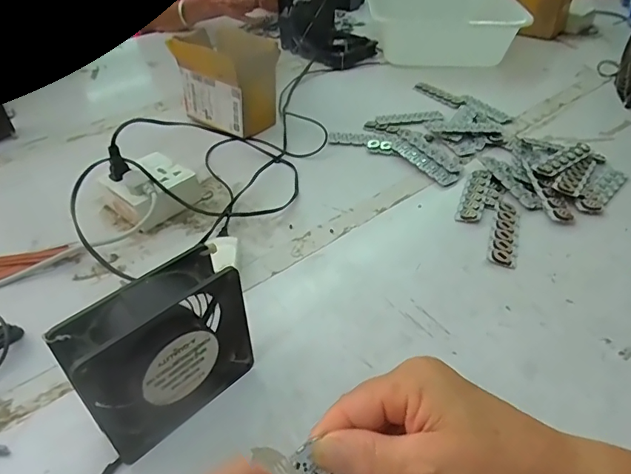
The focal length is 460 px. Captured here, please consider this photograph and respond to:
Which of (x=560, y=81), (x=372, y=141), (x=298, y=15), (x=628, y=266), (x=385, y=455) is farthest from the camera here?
(x=298, y=15)

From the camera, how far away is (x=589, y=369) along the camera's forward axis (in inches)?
15.28

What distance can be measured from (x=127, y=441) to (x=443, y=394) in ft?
0.737

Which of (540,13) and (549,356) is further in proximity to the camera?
(540,13)

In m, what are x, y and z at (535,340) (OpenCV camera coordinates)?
(0.196, 0.092, 0.412)

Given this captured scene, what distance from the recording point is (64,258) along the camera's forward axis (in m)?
0.499

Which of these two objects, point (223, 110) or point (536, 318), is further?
point (223, 110)

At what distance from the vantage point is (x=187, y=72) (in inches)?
27.44

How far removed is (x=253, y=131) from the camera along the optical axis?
70.4 centimetres

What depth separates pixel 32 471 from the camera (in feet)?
1.078

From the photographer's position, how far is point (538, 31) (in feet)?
3.450

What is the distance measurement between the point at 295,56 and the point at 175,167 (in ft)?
1.636

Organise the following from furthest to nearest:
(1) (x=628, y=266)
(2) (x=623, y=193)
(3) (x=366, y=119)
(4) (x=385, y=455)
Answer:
(3) (x=366, y=119) → (2) (x=623, y=193) → (1) (x=628, y=266) → (4) (x=385, y=455)

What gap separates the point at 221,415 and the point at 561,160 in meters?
0.512

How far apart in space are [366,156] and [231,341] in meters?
0.371

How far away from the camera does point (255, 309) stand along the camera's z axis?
1.440 ft

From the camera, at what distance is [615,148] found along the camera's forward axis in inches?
25.36

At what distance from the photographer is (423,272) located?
0.479m

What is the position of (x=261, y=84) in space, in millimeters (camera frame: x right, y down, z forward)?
(-79, -224, 683)

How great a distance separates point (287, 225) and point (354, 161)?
16.6 cm

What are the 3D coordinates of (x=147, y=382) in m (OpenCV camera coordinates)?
(-0.112, 0.097, 0.308)

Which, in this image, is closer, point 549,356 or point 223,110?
point 549,356

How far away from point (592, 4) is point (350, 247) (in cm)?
107.8
